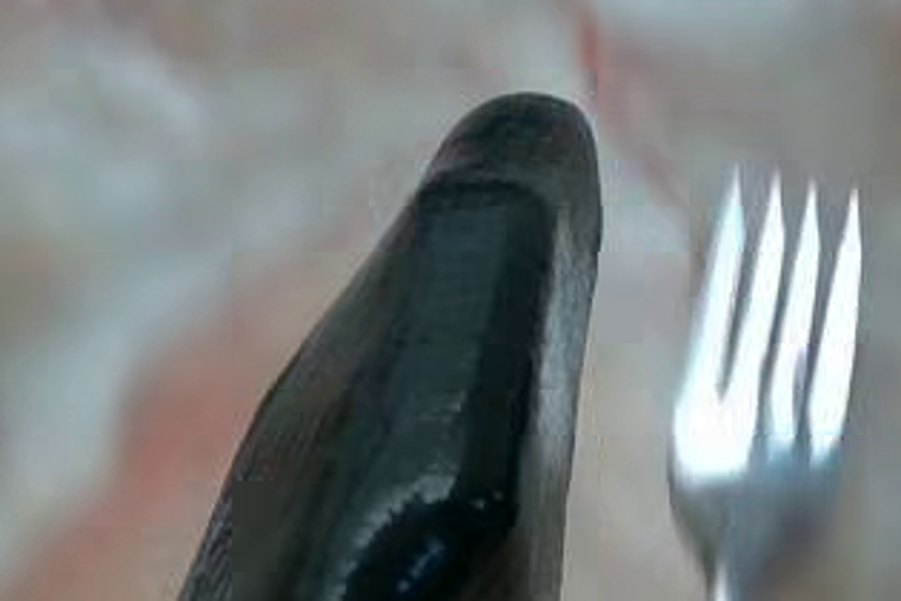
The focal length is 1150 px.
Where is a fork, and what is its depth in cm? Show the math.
Position in the image: (759, 419)
Edge pixels: (673, 500), (811, 528)
Size in pixels = √((811 - 673)² + (528 - 500)²) = 141 px
Real size ≈ 1.8 cm
Depth = focal length · real size / size in pixels = 1150 · 1.8 / 141 = 14.7 cm
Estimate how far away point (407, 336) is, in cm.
6.4
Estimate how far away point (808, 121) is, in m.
0.20
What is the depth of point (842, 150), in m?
0.20
